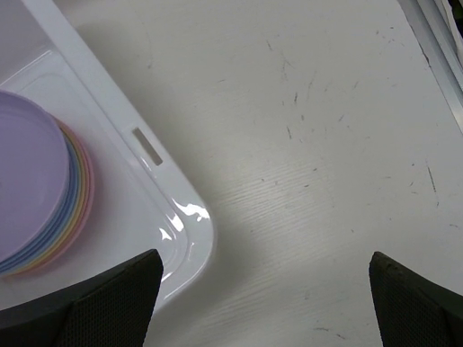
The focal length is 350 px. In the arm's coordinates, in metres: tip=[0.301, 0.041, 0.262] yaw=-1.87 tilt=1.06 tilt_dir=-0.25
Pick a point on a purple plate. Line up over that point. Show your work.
Purple plate: at (30, 156)
Spot straight below the gripper: (294, 274)
Error right in the image ≈ -0.284 m
Error up in the image ≈ 0.123 m
Image right, in the arm's axes = (cos(yaw), sin(yaw)) = (cos(-1.87), sin(-1.87)) = (-0.295, -0.956)
Image up, in the arm's axes = (-sin(yaw), cos(yaw)) = (0.956, -0.295)
Move = error right × image right + error up × image up = -0.284 × (-0.295, -0.956) + 0.123 × (0.956, -0.295) = (0.201, 0.235) m
Target = tip + move = (0.301, 0.041) + (0.201, 0.235) = (0.502, 0.276) m
Distance to move = √(0.201² + 0.235²) = 0.309 m
Lined up before moving (within 0.02 m)? 0.309 ≥ 0.02, so no
